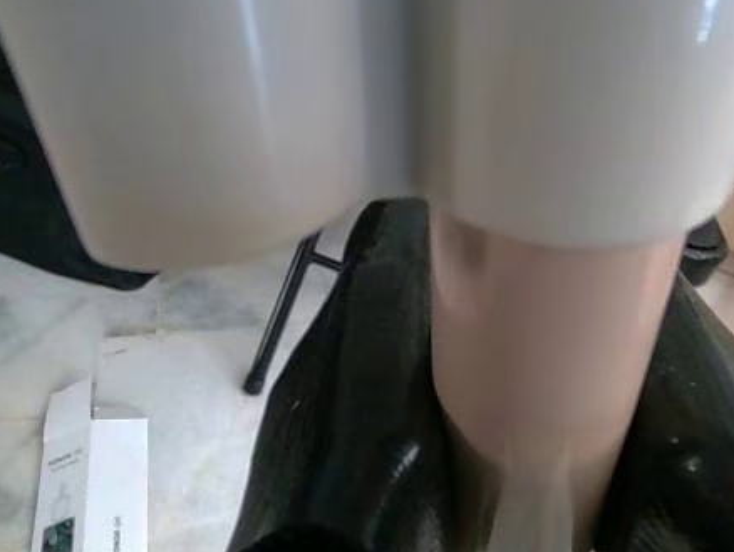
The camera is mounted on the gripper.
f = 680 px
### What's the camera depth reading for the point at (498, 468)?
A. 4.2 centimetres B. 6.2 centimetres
B

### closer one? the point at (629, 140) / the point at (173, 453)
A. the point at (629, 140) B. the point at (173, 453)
A

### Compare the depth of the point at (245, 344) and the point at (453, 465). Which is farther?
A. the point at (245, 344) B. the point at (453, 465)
A

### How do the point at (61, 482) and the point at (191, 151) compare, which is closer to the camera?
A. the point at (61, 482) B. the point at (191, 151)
B

